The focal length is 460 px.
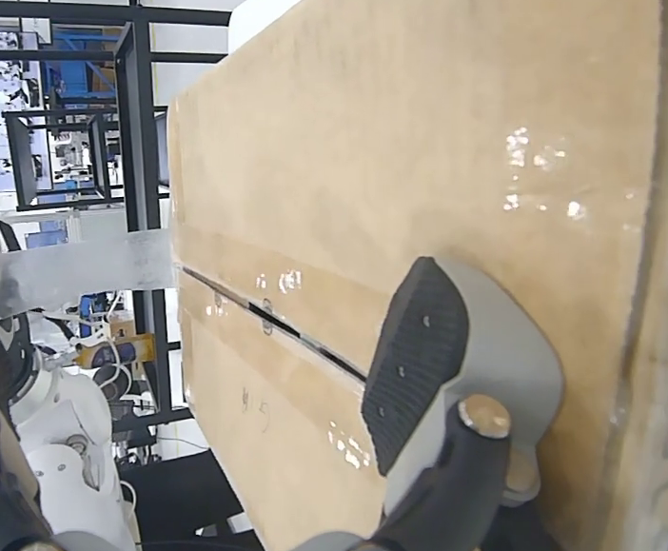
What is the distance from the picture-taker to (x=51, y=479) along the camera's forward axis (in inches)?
14.04

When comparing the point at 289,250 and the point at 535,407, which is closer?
the point at 535,407

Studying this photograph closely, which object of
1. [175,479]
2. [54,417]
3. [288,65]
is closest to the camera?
[288,65]

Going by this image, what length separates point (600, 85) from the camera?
77 millimetres

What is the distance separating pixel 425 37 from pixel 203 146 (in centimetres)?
18.2

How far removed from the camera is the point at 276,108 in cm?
17.6

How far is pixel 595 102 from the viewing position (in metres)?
0.078

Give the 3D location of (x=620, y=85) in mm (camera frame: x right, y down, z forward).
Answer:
(42, -28, 75)

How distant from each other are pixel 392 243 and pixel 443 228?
0.066 feet

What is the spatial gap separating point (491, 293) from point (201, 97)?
21.7cm

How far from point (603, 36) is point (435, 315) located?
5.4 centimetres

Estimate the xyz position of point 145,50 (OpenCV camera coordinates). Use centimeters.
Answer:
(-31.0, -36.5, 69.7)

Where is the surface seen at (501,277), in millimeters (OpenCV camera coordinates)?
(32, 1, 100)

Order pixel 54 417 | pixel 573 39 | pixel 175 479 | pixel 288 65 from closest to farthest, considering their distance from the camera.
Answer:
1. pixel 573 39
2. pixel 288 65
3. pixel 54 417
4. pixel 175 479

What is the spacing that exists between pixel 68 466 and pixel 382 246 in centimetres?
37.4

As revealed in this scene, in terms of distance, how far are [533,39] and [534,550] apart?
0.281ft

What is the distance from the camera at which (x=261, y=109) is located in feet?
0.618

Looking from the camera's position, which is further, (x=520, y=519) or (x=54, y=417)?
(x=54, y=417)

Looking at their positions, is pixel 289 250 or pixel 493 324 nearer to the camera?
pixel 493 324

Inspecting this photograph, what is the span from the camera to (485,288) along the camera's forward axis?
9.7 centimetres

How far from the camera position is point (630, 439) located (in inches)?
3.32

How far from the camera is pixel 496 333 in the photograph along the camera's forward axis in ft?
0.295

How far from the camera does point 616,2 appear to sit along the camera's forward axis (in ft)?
0.240
